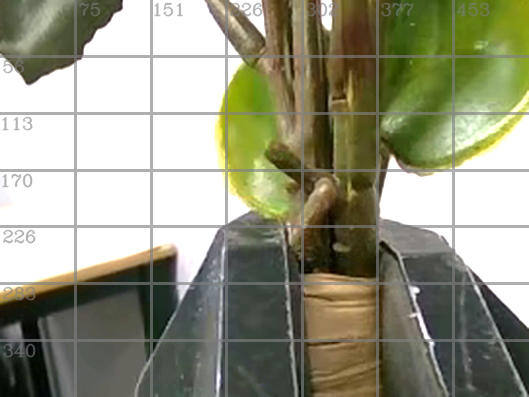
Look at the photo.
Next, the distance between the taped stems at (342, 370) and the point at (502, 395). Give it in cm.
2.1 cm.
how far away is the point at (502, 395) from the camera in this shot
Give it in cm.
6.5 cm.
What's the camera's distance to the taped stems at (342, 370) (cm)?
8.2 cm.
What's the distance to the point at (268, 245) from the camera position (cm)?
8.5 cm.
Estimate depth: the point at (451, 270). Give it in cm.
8.3 cm.
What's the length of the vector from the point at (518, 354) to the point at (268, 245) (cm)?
2.8 cm.
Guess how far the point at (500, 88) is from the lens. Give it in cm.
8.7 cm.
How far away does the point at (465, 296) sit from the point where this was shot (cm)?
7.8 cm.
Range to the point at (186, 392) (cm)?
6.9 cm.
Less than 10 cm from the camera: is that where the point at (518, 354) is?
Yep.
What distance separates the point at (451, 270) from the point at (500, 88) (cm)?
2.2 cm.
